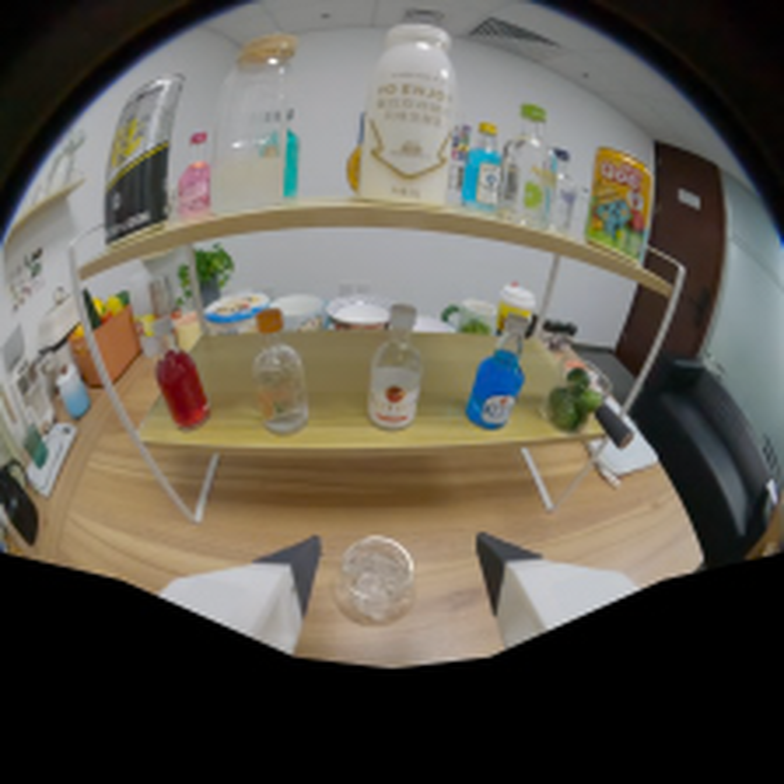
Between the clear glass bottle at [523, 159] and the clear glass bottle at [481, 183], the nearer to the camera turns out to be the clear glass bottle at [523, 159].
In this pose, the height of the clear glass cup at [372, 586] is 79 mm.
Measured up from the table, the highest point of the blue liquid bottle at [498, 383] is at 252 mm.
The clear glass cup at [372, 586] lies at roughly 243 mm from the camera.
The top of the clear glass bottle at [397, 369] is 258 mm above the table.
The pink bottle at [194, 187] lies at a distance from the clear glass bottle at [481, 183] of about 268 mm.
